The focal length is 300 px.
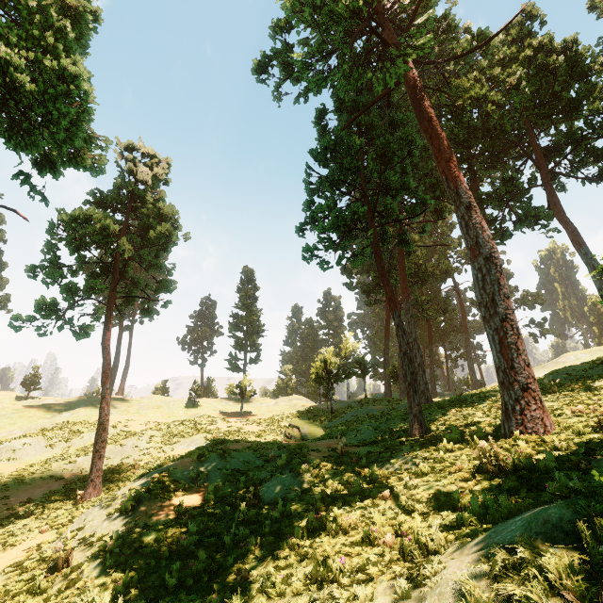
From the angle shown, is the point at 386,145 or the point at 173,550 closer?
the point at 173,550

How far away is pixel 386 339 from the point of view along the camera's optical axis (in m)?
42.7

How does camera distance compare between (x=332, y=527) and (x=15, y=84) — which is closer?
(x=332, y=527)

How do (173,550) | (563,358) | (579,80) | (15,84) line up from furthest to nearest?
(563,358) → (579,80) → (15,84) → (173,550)

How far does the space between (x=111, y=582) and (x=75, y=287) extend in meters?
14.9

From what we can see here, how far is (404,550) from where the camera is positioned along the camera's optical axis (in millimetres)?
4859

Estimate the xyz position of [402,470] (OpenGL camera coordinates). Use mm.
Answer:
(3312, -5530, -9859)

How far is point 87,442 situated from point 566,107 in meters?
46.0

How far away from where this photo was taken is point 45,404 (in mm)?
37688

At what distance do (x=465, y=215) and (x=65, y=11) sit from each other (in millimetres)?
18163

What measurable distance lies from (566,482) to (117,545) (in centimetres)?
1079

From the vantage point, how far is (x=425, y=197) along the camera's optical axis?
1748 centimetres

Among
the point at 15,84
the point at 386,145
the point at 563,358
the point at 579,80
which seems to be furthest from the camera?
the point at 563,358

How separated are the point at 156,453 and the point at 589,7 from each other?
191 ft

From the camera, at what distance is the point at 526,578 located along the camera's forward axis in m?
3.08

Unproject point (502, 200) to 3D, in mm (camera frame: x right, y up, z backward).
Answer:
(15533, 7821, -23281)

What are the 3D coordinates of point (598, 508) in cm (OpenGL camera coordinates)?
(340, -236, -345)

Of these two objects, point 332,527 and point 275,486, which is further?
point 275,486

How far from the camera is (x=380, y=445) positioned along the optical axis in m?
13.4

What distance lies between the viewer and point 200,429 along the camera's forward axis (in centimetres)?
2844

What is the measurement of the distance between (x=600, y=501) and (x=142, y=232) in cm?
2596

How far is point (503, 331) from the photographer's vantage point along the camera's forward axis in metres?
11.0

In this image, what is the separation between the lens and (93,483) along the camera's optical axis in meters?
16.2
